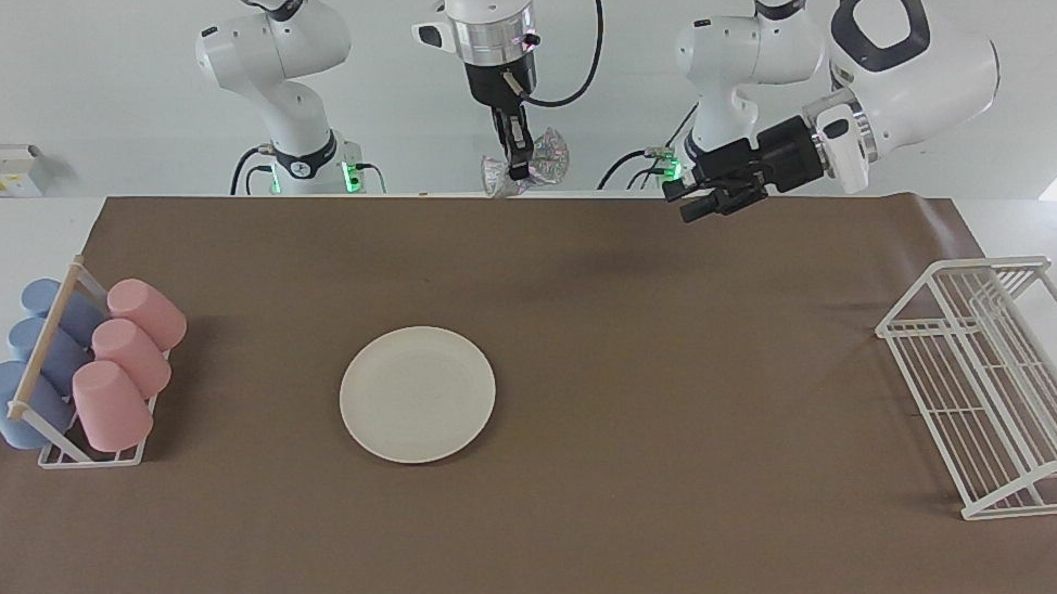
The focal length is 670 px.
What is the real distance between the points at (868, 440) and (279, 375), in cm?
87.7
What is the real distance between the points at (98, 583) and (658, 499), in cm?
72.5
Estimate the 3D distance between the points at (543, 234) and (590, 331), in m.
0.222
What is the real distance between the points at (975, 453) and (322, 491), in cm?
92.0
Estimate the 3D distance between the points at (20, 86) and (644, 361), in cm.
174.6
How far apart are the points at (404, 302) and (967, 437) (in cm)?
87.1
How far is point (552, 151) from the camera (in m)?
0.825
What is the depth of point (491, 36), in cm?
64.3
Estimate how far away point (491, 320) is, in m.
1.082
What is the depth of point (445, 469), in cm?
92.8
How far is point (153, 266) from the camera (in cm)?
113.6
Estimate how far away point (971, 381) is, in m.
1.019
